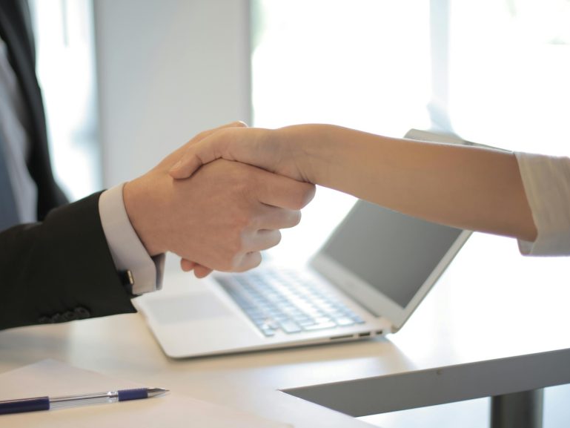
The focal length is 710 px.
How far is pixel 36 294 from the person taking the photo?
2.79ft

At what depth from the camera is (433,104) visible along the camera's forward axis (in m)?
2.64

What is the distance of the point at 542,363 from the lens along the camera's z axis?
84 cm

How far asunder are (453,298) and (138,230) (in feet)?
1.59

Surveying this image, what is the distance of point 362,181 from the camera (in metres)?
0.79

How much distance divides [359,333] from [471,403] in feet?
2.58

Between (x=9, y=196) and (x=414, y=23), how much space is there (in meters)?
2.14

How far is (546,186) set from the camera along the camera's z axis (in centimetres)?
70

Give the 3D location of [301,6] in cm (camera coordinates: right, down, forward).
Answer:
(8, -98, 334)

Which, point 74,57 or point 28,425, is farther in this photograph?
point 74,57

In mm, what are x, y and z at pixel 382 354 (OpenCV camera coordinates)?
(114, 165, 837)

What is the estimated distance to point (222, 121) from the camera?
3432 millimetres

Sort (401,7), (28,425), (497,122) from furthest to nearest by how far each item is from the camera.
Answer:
(401,7)
(497,122)
(28,425)

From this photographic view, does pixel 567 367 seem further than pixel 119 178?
No

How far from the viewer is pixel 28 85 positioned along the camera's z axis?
4.56ft

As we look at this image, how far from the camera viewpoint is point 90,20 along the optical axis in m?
3.25

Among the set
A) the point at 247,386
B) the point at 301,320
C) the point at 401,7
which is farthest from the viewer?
the point at 401,7

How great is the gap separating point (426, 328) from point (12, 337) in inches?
21.3

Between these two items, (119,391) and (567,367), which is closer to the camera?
(119,391)

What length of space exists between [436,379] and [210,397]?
0.84 ft

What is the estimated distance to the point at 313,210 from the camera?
11.0ft

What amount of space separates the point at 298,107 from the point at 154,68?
710 mm

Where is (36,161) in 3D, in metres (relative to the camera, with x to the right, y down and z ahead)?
(-0.51, -0.11, 1.43)
